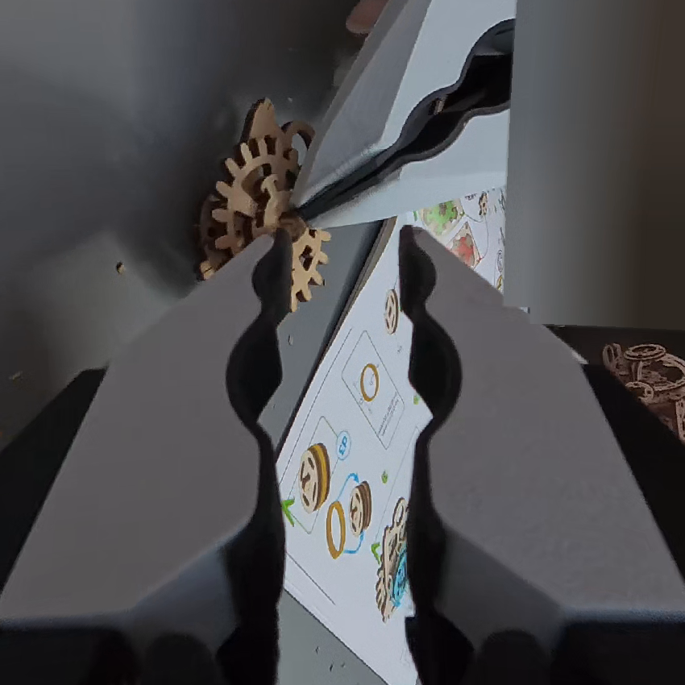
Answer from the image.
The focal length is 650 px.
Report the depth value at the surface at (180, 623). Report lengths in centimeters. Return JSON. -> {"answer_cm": 7.0}
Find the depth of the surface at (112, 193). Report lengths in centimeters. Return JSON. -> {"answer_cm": 14.3}
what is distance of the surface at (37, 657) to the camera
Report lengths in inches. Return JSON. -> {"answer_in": 2.5}
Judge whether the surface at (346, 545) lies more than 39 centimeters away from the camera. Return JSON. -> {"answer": false}
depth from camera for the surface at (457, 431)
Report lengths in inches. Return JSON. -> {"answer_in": 3.3}
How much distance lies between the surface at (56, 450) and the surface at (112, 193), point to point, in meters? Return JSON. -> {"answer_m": 0.077}
